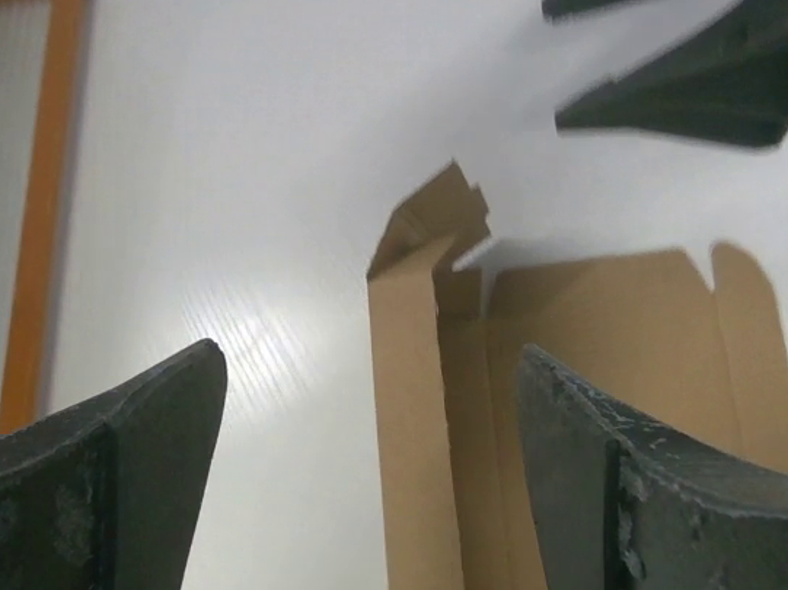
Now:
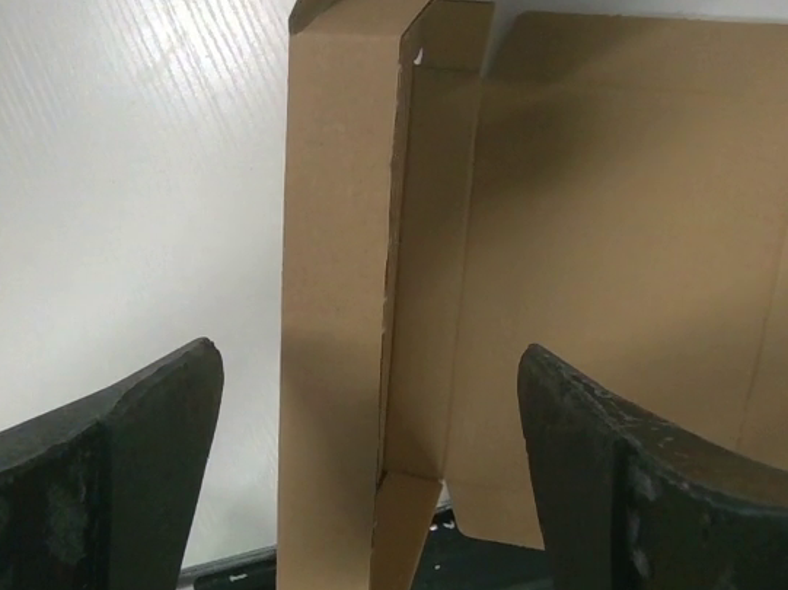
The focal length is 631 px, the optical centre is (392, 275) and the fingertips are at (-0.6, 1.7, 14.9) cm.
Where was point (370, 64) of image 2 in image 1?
[417, 290]
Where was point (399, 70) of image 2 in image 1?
[434, 292]
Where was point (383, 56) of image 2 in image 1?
[424, 284]
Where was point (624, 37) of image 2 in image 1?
[575, 275]
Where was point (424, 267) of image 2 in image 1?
[471, 467]
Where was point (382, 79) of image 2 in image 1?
[425, 297]
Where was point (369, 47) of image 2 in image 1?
[414, 281]
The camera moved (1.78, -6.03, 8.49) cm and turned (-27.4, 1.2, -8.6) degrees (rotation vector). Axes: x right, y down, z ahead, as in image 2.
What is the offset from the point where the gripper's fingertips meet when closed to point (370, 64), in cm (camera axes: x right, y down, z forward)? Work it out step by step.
Same point in image 1: (417, 290)
Lens distortion: small
Without the rotation = (417, 290) rotated by (27.4, -1.2, 8.6) degrees = (428, -29)
Disparity in y = -29 - 64 = -93 px
Pixels from centre = -29 - 275 = -304 px
Depth = (focal length × move down - pixels from centre × move ahead) / disparity = (631 × (-6.03) - (-304) × 8.49) / (-93) = (-3804.93 - (-2580.96)) / (-93) = -1223.97 / (-93) = 13.2 cm
Right of the camera = (x - centre x) × depth / focal length = (370 - 392) × 13.2 / 631 = -0.5 cm
Down from the camera = (y - centre y) × depth / focal length = (64 - 275) × 13.2 / 631 = -4.4 cm
From the fingertips = (right, down, depth) - fingertips = (-0.5, -4.4, 13.2) - (-0.6, 1.7, 14.9) = (0.1, -6.1, -1.7) cm
Between the fingers? no
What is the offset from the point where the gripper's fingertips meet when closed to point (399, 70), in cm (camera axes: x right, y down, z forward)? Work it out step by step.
Same point in image 1: (434, 292)
Lens distortion: small
Without the rotation = (434, 292) rotated by (27.4, -1.2, 8.6) degrees = (446, -23)
Disparity in y = -23 - 70 = -93 px
Pixels from centre = -23 - 275 = -298 px
Depth = (focal length × move down - pixels from centre × move ahead) / disparity = (631 × (-6.03) - (-298) × 8.49) / (-93) = (-3804.93 - (-2530.02)) / (-93) = -1274.91 / (-93) = 13.7 cm
Right of the camera = (x - centre x) × depth / focal length = (399 - 392) × 13.7 / 631 = 0.2 cm
Down from the camera = (y - centre y) × depth / focal length = (70 - 275) × 13.7 / 631 = -4.5 cm
From the fingertips = (right, down, depth) - fingertips = (0.2, -4.5, 13.7) - (-0.6, 1.7, 14.9) = (0.8, -6.2, -1.2) cm
Between the fingers? no
